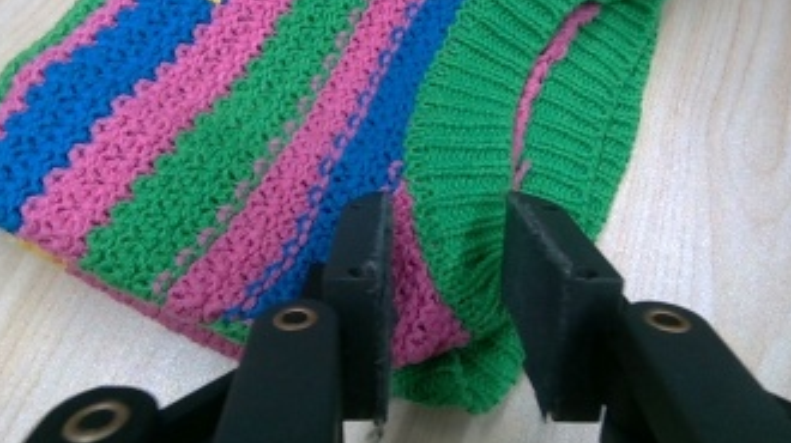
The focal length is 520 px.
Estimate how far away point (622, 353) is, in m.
0.065
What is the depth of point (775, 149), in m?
0.133
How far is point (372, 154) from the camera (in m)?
0.113
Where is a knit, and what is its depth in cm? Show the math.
Pixel: (252, 132)
Opposite edges: (41, 39), (617, 185)
Apparent size = √((617 − 41)² + (185 − 39)²) = 594 px
Real size ≈ 13.5 cm
Depth = focal length × real size ÷ apparent size = 520 × 13.5 ÷ 594 = 11.8 cm
